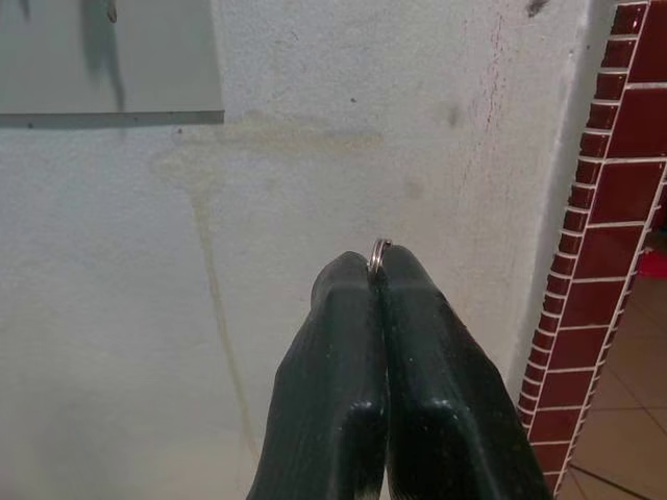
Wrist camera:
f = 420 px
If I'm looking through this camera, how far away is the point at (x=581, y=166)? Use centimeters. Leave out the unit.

33.0

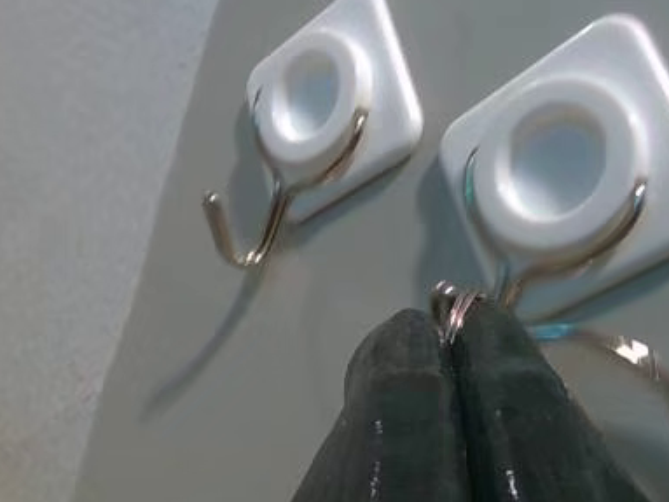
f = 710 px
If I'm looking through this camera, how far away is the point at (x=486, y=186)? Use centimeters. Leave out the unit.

12.2

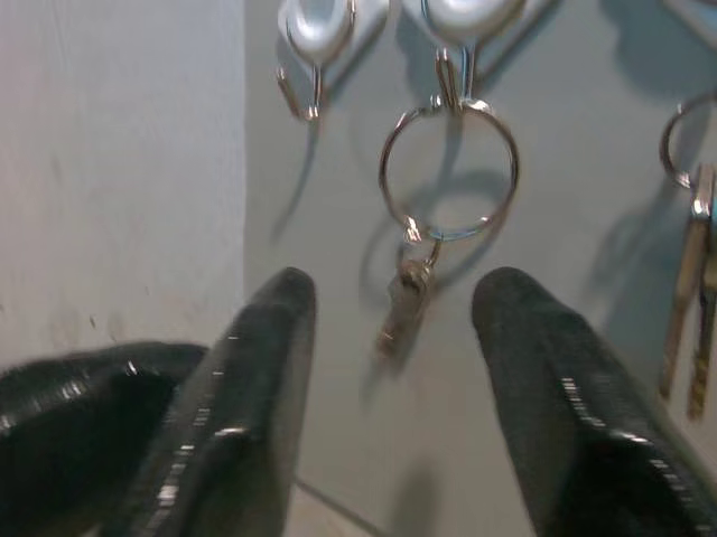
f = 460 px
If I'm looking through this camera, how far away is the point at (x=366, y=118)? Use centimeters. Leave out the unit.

16.2

